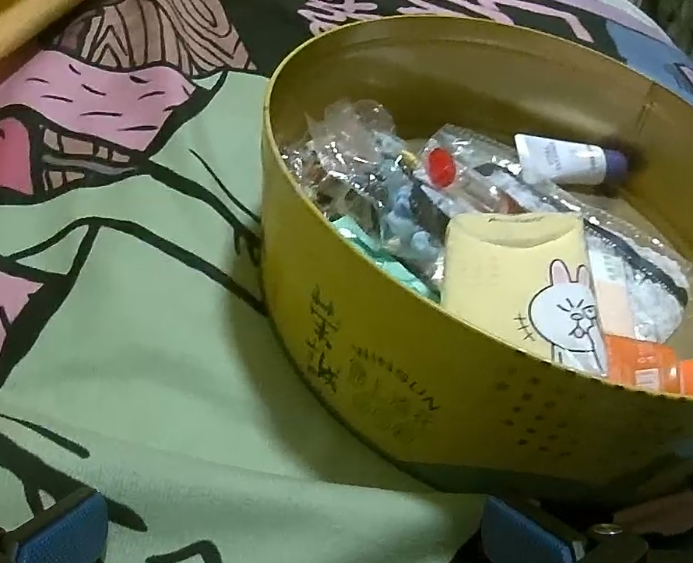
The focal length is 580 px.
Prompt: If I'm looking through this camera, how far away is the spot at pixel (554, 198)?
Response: 12.3 inches.

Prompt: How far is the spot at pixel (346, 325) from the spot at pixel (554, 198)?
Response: 7.3 inches.

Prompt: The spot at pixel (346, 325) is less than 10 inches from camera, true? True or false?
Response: True.

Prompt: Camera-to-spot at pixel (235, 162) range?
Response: 12.1 inches.

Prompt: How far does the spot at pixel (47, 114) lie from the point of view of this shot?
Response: 12.1 inches.

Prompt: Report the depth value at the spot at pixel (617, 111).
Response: 13.5 inches.

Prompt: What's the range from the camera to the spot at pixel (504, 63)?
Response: 13.4 inches.

